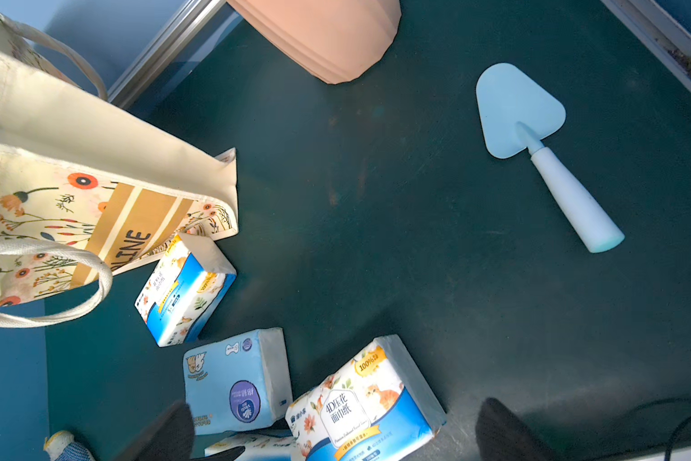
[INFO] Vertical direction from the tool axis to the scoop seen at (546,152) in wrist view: Up.
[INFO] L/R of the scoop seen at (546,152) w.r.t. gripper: Right.
